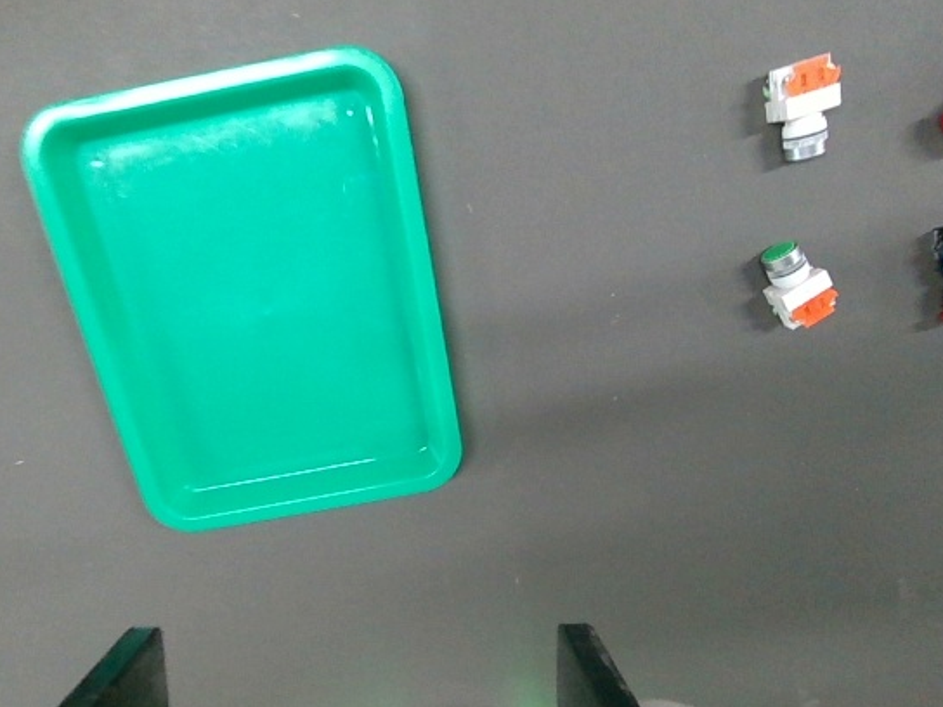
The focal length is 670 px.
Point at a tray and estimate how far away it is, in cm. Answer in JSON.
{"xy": [233, 214], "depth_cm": 49.9}
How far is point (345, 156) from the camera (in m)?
0.487
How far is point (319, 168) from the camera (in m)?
0.489
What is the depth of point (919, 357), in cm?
55.2
